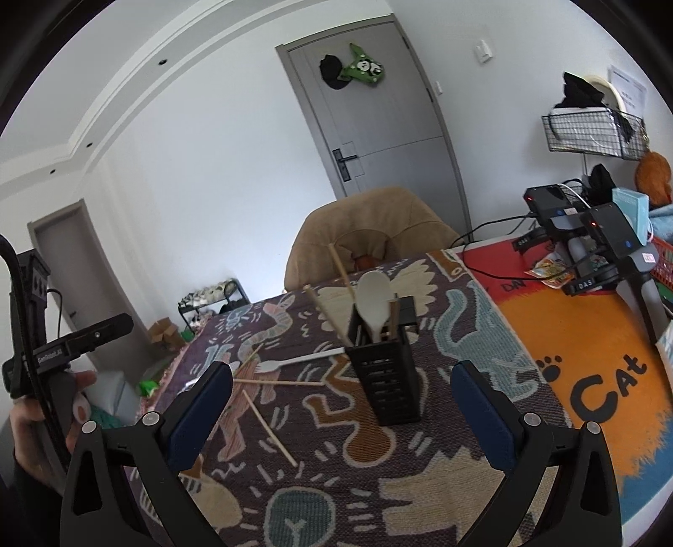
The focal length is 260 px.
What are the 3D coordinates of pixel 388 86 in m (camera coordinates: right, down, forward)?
(0.314, -1.347, 1.305)

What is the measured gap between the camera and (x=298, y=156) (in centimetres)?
159.3

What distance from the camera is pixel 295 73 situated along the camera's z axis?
4.214 feet

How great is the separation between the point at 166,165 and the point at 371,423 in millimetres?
2335

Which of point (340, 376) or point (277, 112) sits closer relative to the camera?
point (340, 376)

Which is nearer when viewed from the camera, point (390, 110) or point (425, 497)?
point (425, 497)

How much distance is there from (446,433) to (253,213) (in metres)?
1.899

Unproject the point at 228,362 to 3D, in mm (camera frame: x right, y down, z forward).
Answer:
(-226, 148, 476)

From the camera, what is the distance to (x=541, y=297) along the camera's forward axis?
0.322 meters

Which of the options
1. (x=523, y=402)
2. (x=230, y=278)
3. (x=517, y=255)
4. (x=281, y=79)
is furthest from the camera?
(x=230, y=278)

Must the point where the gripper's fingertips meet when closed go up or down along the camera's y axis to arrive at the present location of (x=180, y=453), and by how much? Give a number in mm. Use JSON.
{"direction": "down", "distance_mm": 16}

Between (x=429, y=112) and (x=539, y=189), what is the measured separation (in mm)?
1456

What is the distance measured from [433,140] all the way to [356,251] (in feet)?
4.126

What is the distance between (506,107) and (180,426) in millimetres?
1183

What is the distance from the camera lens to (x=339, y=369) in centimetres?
36.4

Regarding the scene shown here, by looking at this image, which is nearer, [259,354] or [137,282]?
[259,354]

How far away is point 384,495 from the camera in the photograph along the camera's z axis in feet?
0.594

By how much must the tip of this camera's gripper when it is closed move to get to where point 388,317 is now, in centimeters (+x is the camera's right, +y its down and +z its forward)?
(4.5, -1.0, 11.5)

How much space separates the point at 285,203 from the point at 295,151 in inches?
15.10

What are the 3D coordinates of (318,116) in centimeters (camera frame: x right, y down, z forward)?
(-14.6, -115.0, 144.5)

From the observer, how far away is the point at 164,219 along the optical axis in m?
1.855

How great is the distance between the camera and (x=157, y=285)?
7.201 feet

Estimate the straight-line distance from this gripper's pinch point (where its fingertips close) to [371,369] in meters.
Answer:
0.094

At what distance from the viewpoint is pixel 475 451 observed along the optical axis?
184mm

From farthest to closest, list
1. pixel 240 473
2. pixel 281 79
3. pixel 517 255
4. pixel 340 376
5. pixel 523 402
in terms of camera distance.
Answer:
1. pixel 281 79
2. pixel 517 255
3. pixel 340 376
4. pixel 240 473
5. pixel 523 402

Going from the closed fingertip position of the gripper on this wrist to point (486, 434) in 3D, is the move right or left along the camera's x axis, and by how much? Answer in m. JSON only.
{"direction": "right", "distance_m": 0.048}

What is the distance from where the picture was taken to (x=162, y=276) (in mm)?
2137
